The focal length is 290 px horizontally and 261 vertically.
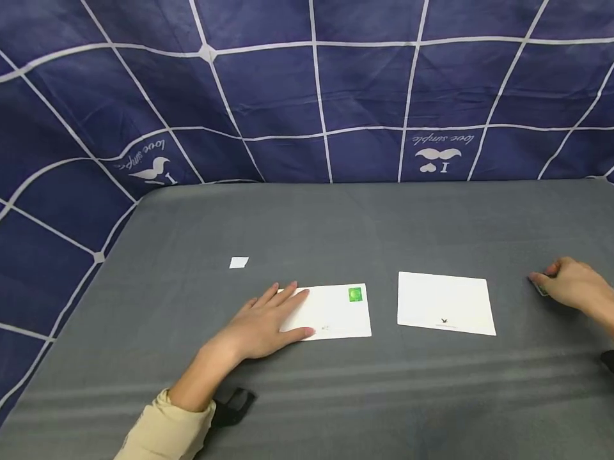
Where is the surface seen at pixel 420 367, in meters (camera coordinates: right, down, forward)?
(0.153, 0.206, 0.377)

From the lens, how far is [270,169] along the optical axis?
634mm

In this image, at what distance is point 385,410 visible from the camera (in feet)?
1.17

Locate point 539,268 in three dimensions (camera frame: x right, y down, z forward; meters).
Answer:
(0.395, 0.074, 0.451)

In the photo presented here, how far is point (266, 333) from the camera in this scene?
37.6 centimetres

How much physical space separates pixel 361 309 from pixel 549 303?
0.30 m

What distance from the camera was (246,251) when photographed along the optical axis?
548 mm

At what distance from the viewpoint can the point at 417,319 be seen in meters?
0.42

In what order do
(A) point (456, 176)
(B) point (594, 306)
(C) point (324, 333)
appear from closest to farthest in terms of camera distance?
(B) point (594, 306) < (C) point (324, 333) < (A) point (456, 176)

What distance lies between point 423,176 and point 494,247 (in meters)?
0.23

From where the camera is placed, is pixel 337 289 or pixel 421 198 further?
pixel 421 198

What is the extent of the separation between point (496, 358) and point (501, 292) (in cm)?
11.5

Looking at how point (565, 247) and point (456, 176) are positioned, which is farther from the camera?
point (456, 176)

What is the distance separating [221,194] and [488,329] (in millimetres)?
574

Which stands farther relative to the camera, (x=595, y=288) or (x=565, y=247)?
(x=565, y=247)

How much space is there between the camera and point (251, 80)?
0.47m

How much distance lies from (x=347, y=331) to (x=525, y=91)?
0.51 meters

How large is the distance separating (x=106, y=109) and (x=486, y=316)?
2.314 feet

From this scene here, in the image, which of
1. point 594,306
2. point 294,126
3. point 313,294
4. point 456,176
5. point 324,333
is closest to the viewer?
point 594,306

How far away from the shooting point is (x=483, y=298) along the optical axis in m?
0.43

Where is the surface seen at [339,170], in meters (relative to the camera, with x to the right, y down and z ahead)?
(0.070, -0.142, 0.630)

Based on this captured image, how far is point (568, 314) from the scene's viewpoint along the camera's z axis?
0.40m

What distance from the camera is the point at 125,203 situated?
0.65 metres
